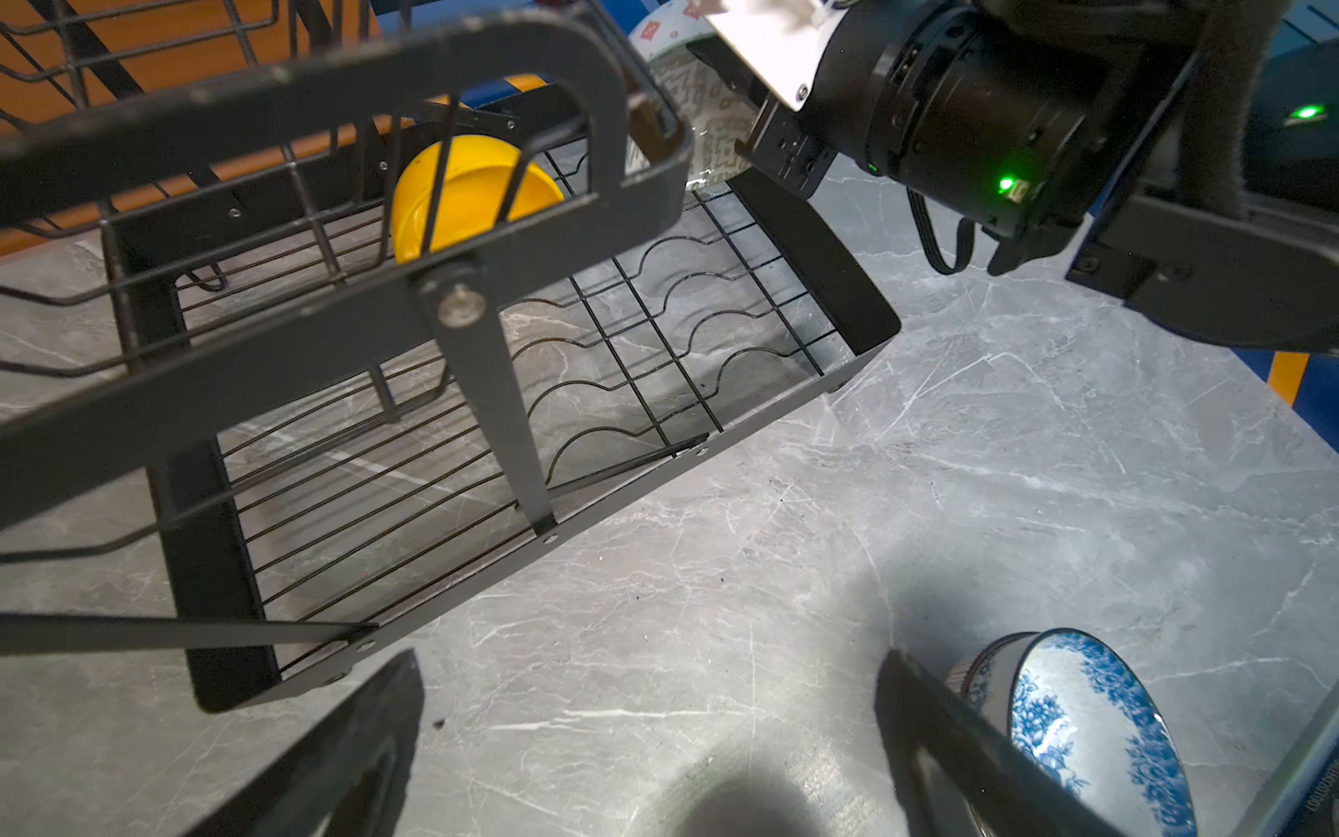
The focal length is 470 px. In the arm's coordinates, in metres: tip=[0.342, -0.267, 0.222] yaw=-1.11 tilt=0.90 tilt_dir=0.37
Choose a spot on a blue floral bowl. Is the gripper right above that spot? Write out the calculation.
Blue floral bowl: pixel (1053, 687)
Where the gripper would land: (611, 654)
Offset right in the picture ~ 0.250 m
Offset up in the picture ~ -0.019 m
Picture right, in the arm's axes = (cos(yaw), sin(yaw)) = (cos(-1.11), sin(-1.11)) = (0.445, -0.896)
Picture up, in the arm's axes = (-sin(yaw), cos(yaw)) = (0.896, 0.445)
Move = offset right * picture right + offset up * picture up = 0.250 * (0.445, -0.896) + (-0.019) * (0.896, 0.445) = (0.094, -0.232) m
Goal = tip + move = (0.342, -0.267) + (0.094, -0.232) = (0.436, -0.499) m
Distance to move = sqrt(0.094**2 + (-0.232)**2) = 0.250 m
Lined up (within 0.02 m)? 0.250 >= 0.02, so no
